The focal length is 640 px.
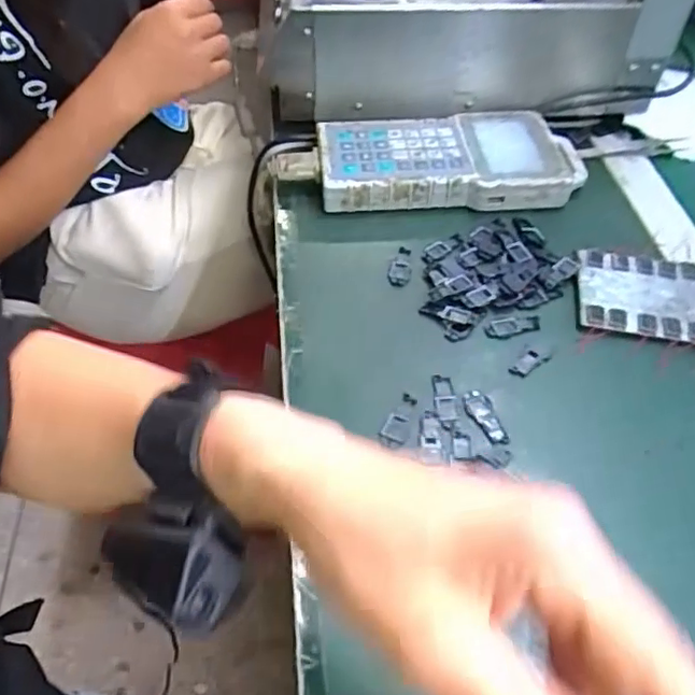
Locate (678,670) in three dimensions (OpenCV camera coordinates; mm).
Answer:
(79, 77, 152)

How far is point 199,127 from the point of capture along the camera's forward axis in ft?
2.66

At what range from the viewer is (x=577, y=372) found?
420mm

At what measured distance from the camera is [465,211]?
0.52m

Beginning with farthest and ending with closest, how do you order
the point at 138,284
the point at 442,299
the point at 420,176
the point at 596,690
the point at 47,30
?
the point at 138,284, the point at 47,30, the point at 420,176, the point at 442,299, the point at 596,690

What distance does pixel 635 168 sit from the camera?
1.896ft

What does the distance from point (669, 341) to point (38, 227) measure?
23.37 inches

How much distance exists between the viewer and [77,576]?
1.03m

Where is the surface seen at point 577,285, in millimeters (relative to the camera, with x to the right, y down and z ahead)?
(168, -45, 464)

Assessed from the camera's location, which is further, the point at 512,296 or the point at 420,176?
the point at 420,176

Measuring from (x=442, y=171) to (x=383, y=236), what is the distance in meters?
0.08

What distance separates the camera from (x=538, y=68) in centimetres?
58.2

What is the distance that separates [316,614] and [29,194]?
51.0cm

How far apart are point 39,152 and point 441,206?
38.9 cm

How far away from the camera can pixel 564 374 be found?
0.42 m

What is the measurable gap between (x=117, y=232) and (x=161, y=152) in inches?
6.04

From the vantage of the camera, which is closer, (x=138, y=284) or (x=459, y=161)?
(x=459, y=161)

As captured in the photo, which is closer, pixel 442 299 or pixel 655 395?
pixel 655 395

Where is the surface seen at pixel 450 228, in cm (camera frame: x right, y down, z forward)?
(8.2, -9.5, 50.6)

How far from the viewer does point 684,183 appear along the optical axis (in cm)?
59.3

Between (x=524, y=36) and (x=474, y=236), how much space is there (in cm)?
19.6

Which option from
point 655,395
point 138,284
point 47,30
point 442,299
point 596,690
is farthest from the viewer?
point 138,284

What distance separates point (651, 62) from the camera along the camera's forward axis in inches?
22.22
